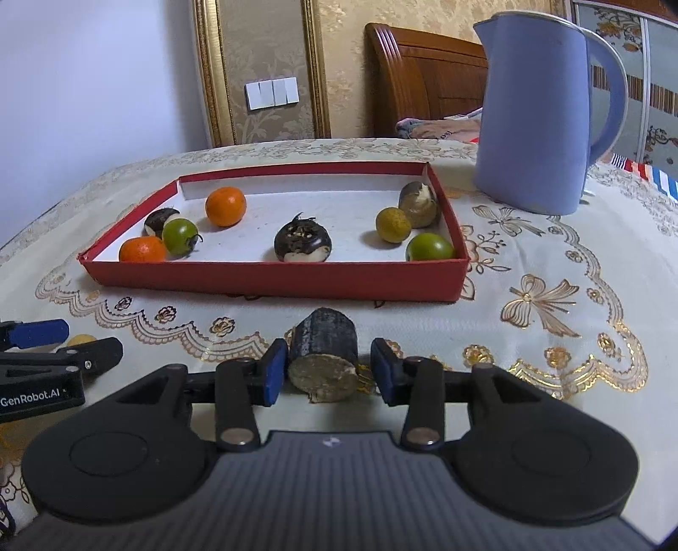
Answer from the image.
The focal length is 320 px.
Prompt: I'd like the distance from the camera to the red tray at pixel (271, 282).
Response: I'd estimate 0.203 m.

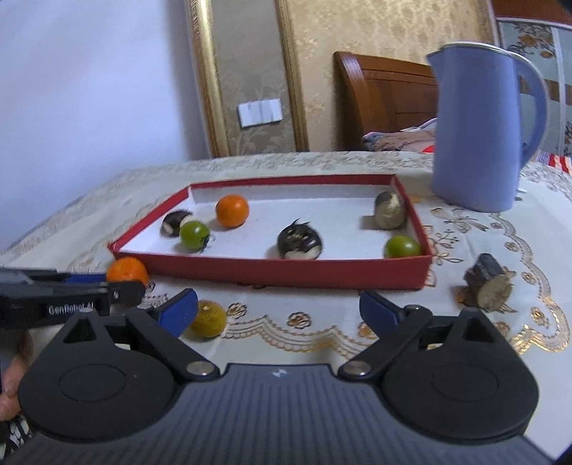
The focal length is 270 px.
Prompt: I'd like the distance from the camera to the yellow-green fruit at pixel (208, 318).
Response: I'd estimate 0.174 m.

